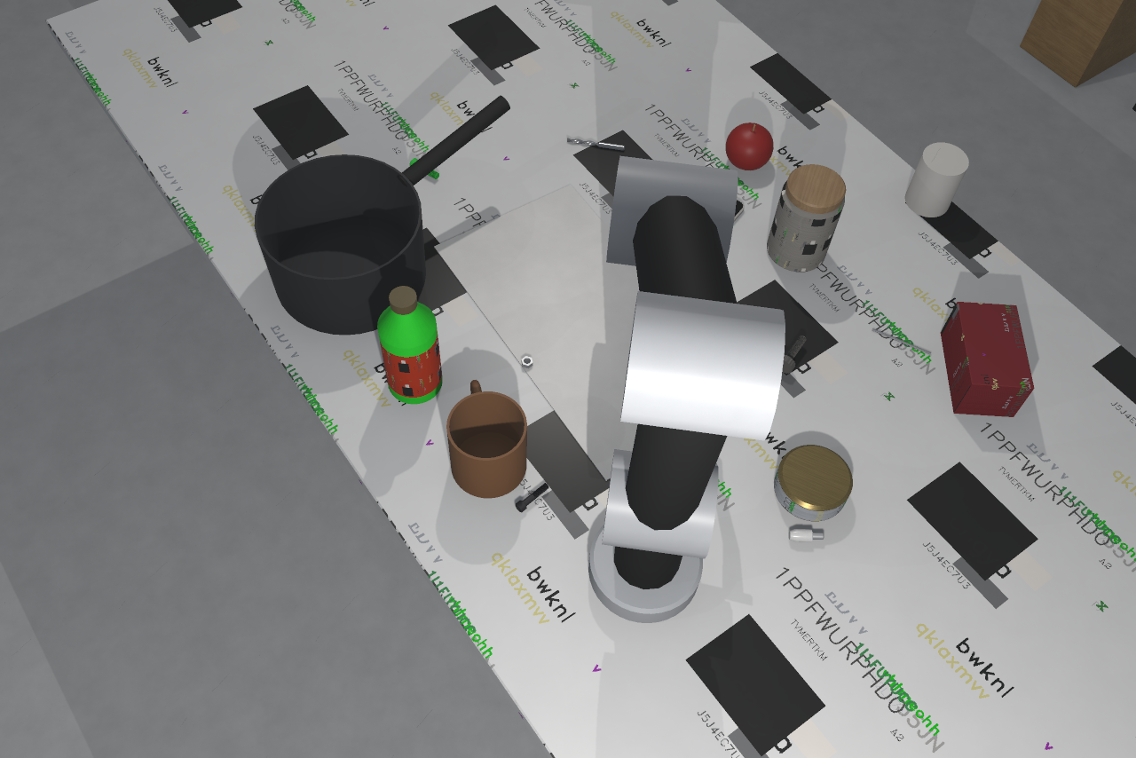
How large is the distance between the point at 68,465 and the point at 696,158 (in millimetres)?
1348

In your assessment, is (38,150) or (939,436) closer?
(939,436)

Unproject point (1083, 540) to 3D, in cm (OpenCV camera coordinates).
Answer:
(58.7, 18.4, 125.5)

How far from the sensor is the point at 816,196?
4.448 ft

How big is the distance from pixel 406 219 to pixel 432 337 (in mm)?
261

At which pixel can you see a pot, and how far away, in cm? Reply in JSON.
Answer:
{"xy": [351, 232], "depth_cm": 146.1}

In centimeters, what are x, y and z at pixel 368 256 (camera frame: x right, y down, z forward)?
(-26.0, -15.9, 144.0)

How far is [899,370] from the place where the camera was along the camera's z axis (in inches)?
54.15

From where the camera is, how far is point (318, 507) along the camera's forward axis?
2.078 m

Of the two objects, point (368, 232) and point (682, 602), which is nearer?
point (682, 602)

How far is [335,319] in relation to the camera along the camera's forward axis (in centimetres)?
134.8

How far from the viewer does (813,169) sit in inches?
54.37

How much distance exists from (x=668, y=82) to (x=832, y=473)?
694mm

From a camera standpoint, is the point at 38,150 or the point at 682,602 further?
the point at 38,150

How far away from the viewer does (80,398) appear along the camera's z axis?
2.189m

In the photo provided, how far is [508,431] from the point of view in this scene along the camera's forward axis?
128.7 centimetres

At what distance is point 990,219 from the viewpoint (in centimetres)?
253.5

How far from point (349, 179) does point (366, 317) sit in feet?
0.641
